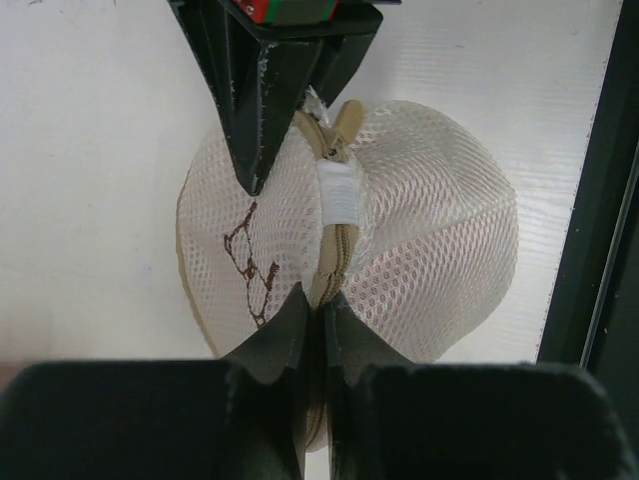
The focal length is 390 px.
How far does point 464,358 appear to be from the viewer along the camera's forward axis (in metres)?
0.279

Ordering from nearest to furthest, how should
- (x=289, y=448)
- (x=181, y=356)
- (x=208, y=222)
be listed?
(x=289, y=448) → (x=208, y=222) → (x=181, y=356)

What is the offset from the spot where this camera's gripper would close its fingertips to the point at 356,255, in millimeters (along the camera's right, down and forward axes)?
(15, -14, -5)

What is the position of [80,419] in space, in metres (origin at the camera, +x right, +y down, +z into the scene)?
(-0.019, 0.014, 0.031)

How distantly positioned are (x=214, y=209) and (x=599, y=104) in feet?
0.803

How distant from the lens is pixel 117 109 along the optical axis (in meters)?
0.298

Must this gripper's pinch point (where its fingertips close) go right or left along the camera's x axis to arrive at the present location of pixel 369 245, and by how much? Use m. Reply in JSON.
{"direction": "right", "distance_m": 0.020}

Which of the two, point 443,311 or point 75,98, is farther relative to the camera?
point 75,98

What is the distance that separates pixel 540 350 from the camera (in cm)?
27.0

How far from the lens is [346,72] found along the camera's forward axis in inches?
6.12

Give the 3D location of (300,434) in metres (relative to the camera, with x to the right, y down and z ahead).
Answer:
(-0.005, 0.041, 0.085)

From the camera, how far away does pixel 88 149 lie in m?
0.306

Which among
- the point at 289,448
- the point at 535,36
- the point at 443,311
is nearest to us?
the point at 289,448

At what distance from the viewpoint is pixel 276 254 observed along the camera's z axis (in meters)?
0.166

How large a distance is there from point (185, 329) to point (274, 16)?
0.261 meters

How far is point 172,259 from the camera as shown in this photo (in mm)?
307

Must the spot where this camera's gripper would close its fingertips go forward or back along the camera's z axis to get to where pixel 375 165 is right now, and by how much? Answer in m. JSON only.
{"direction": "forward", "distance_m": 0.019}

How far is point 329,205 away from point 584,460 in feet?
0.363

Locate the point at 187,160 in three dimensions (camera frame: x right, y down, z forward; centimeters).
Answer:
(-10.1, -6.4, 29.3)

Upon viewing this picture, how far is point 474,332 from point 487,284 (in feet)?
0.242

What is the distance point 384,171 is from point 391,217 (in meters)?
0.021

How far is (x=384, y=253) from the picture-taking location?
0.535 feet

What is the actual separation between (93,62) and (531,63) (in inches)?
12.29

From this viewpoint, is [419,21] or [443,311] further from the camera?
[419,21]

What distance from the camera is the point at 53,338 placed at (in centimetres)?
33.7

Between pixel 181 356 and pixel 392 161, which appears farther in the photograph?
pixel 181 356

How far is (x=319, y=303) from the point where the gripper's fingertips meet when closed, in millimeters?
23
